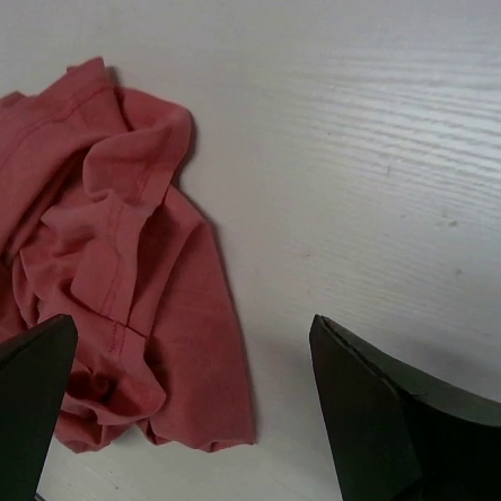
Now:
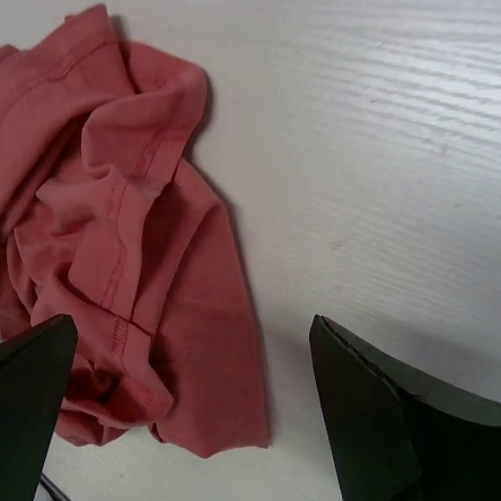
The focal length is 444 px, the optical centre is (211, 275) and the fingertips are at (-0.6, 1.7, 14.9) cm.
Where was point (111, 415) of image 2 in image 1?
[110, 411]
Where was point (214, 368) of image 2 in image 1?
[202, 367]
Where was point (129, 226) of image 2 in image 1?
[125, 241]
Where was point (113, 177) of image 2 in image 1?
[111, 200]
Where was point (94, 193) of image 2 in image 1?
[94, 213]
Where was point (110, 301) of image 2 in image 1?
[108, 309]
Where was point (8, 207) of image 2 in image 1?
[15, 231]
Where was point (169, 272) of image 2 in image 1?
[161, 281]
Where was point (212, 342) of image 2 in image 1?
[200, 344]
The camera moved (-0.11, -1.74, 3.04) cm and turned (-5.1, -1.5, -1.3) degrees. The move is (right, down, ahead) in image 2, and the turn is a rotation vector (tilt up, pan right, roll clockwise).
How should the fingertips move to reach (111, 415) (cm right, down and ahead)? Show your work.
Same point in image 1: (110, 411)
Lens distortion: small
With the camera's turn undone = (110, 411) rotated by (5.1, 1.5, 1.3) degrees = (122, 366)
Disparity in y = 366 − 415 = -49 px
Pixels from centre = 366 − 275 = 91 px
Depth = (focal length × move down − pixels from centre × move ahead) / disparity = (444 × (-1.74) − 91 × 3.04) / (-49) = (-772.56 − 276.64) / (-49) = -1049.2 / (-49) = 21.4 cm
Right of the camera = (x − centre x) × depth / focal length = (111 − 211) × 21.4 / 444 = -4.8 cm
Down from the camera = (y − centre y) × depth / focal length = (415 − 275) × 21.4 / 444 = 6.7 cm
From the fingertips = (right, down, depth) − fingertips = (-4.8, 6.7, 21.4) − (-0.6, 1.7, 14.9) = (-4.2, 5.0, 6.5) cm
If I closed now, would that point be between the fingertips? no
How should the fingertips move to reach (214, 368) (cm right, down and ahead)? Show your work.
Same point in image 1: (202, 367)
Lens distortion: small
With the camera's turn undone = (202, 367) rotated by (5.1, 1.5, 1.3) degrees = (212, 326)
Disparity in y = 326 − 368 = -42 px
Pixels from centre = 326 − 275 = 51 px
Depth = (focal length × move down − pixels from centre × move ahead) / disparity = (444 × (-1.74) − 51 × 3.04) / (-42) = (-772.56 − 155.04) / (-42) = -927.6 / (-42) = 22.1 cm
Right of the camera = (x − centre x) × depth / focal length = (214 − 211) × 22.1 / 444 = 0.1 cm
Down from the camera = (y − centre y) × depth / focal length = (368 − 275) × 22.1 / 444 = 4.6 cm
From the fingertips = (right, down, depth) − fingertips = (0.1, 4.6, 22.1) − (-0.6, 1.7, 14.9) = (0.7, 2.9, 7.2) cm
If I closed now, would that point be between the fingertips? no
